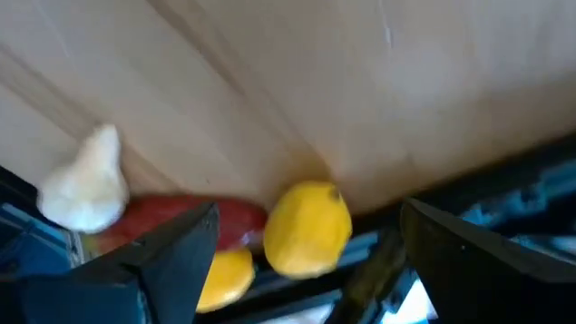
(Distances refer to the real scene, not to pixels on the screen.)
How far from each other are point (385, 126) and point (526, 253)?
0.344 feet

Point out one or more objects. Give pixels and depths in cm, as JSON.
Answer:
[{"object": "lemon", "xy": [307, 225], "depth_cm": 16.3}, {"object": "red chili", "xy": [169, 207], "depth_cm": 19.6}, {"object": "garlic bulb", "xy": [84, 188], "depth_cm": 16.5}]

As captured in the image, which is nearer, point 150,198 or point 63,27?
point 63,27

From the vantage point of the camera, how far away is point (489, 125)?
0.510 ft

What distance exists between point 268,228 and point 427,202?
3.92 inches

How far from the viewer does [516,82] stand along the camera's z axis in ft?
0.458

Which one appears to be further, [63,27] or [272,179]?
[272,179]

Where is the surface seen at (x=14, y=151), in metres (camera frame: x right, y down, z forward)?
(-0.183, -0.007, 0.196)

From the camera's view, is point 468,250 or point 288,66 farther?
point 288,66

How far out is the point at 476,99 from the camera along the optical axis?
14.7 centimetres

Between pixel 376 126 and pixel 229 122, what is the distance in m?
0.082

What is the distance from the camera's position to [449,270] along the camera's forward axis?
8.6 cm

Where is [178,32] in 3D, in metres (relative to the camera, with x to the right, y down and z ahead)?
(-0.051, -0.061, 0.137)

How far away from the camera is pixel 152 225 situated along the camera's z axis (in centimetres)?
18.7

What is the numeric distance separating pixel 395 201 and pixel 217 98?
13.0cm

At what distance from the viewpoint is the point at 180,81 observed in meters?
0.153

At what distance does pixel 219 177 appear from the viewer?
19.6cm

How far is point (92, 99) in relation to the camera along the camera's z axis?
165 mm
